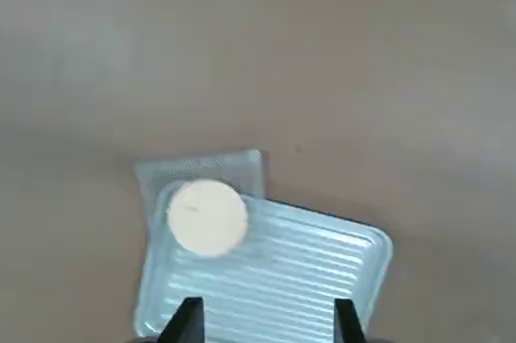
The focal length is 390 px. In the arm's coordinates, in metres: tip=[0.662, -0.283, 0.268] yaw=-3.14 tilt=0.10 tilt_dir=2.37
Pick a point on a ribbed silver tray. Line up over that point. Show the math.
Ribbed silver tray: pixel (269, 293)
Spot straight below the gripper: (268, 187)
Error right in the image ~ 0.000 m
Error up in the image ~ -0.124 m
Image right, in the arm's axes = (cos(yaw), sin(yaw)) = (cos(-3.14), sin(-3.14)) = (-1.000, -0.002)
Image up, in the arm's axes = (-sin(yaw), cos(yaw)) = (0.002, -1.000)
Move = error right * image right + error up * image up = 0.000 * (-1.000, -0.002) + (-0.124) * (0.002, -1.000) = (0.000, 0.124) m
New position = tip + move = (0.662, -0.283) + (0.000, 0.124) = (0.662, -0.159) m
Length of the move = sqrt(0.000**2 + 0.124**2) = 0.124 m
Lined up before the move (within 0.02 m)? 0.124 >= 0.02, so no
